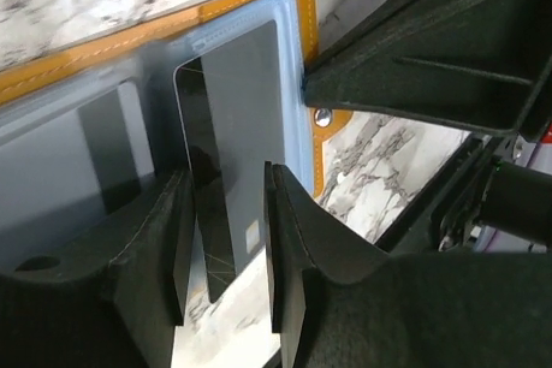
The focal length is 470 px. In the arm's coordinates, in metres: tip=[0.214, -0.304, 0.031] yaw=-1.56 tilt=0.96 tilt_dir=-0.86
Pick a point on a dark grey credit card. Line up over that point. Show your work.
Dark grey credit card: pixel (237, 136)
Where the gripper would land: (216, 169)
Error right in the image ~ 0.010 m
Error up in the image ~ 0.009 m
Image right, in the arm's axes = (cos(yaw), sin(yaw)) = (cos(-1.56), sin(-1.56)) = (0.011, -1.000)
Image up, in the arm's axes = (-sin(yaw), cos(yaw)) = (1.000, 0.011)
Move = error right * image right + error up * image up = 0.010 * (0.011, -1.000) + 0.009 * (1.000, 0.011) = (0.009, -0.010) m
Goal = tip + move = (0.214, -0.304) + (0.009, -0.010) = (0.223, -0.314) m
Distance to move = sqrt(0.009**2 + (-0.010)**2) = 0.013 m
Already lined up (within 0.02 m)? 0.013 < 0.02, so yes
